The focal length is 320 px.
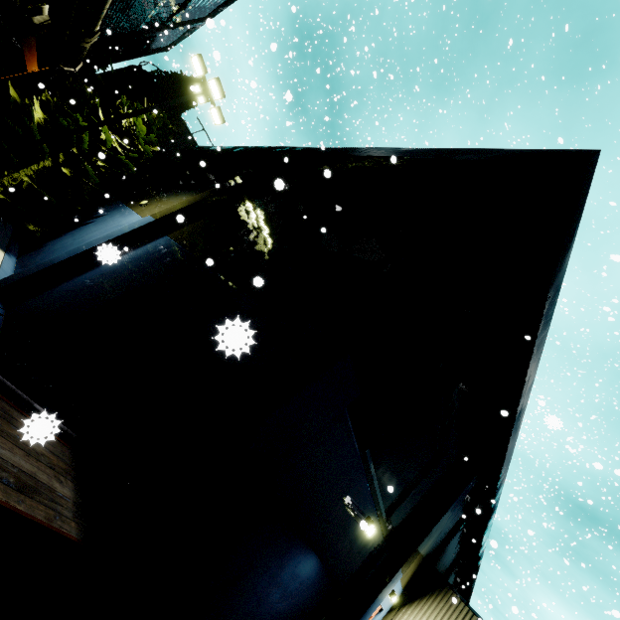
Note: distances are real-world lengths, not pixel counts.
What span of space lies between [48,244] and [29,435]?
651 inches

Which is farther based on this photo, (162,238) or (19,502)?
(162,238)

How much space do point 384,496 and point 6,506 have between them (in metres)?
8.57

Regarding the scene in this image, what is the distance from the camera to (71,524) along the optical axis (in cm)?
236

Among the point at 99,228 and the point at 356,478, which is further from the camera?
the point at 99,228

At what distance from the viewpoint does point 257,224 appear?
9936mm

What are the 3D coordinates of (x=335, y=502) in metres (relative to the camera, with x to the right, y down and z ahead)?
(0.53, 4.03, 6.64)

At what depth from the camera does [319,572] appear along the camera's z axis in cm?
753

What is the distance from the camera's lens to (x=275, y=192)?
12.1 metres

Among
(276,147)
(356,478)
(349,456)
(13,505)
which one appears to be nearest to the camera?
(13,505)

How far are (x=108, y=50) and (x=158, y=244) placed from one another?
1941cm

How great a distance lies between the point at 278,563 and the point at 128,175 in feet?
78.3

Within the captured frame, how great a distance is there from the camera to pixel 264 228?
375 inches

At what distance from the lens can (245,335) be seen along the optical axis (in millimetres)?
1468

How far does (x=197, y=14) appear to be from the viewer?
18419mm

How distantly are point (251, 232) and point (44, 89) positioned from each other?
1348cm

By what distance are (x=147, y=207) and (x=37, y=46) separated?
9371 mm

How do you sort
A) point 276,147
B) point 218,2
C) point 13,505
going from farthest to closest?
point 218,2, point 276,147, point 13,505

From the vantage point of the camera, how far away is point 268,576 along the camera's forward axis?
20.1ft

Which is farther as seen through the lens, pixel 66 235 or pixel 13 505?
pixel 66 235

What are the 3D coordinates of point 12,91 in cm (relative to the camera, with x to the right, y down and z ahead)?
(-1187, -871, 1284)

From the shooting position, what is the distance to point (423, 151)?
7841 mm

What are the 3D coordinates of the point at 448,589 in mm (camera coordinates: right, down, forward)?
(5472, 11042, 12453)
